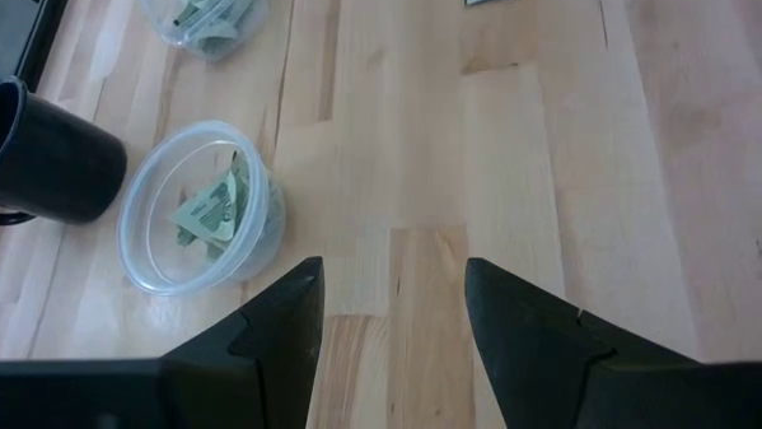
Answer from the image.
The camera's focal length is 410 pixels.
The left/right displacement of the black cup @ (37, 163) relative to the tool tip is 0.243 m to the left.
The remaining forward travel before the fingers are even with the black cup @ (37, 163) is 0.189 m.
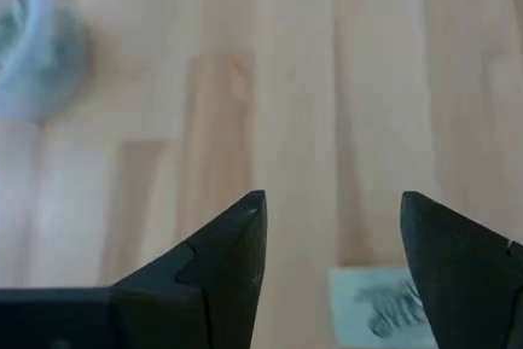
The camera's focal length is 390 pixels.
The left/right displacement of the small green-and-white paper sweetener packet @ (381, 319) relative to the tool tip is 0.026 m to the right.
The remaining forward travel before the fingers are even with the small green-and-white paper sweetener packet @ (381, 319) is 0.038 m.
